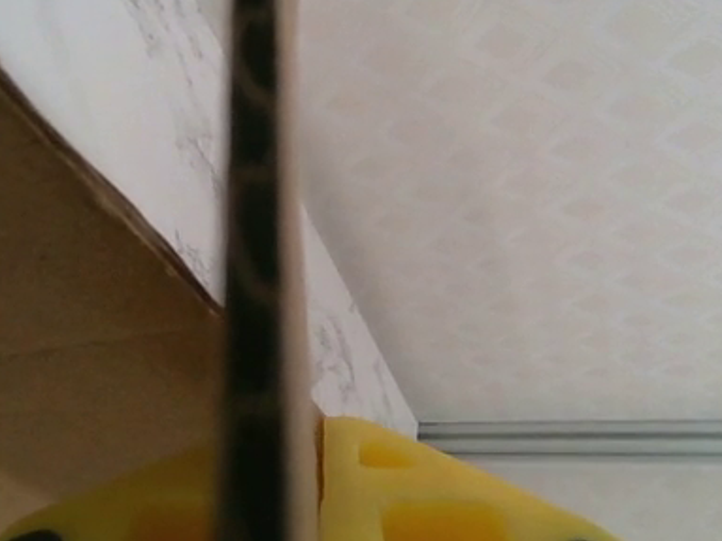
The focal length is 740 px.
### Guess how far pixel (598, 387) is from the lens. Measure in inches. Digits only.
30.2

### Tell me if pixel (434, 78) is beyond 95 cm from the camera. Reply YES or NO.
NO.

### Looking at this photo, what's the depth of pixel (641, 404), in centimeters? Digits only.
78.5

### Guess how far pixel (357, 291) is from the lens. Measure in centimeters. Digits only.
65.2

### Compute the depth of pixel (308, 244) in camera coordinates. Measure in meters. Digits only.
0.549

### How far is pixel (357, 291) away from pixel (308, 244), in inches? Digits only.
4.5

